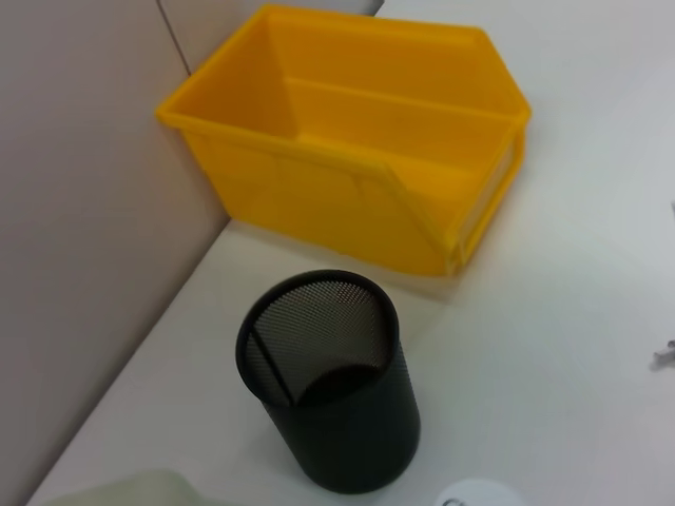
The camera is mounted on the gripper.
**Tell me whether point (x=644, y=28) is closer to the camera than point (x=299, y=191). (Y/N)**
N

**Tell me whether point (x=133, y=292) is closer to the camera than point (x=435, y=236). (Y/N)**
N

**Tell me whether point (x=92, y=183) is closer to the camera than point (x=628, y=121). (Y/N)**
Y

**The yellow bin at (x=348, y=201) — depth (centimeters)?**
41.6

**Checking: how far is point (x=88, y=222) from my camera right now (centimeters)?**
41.6

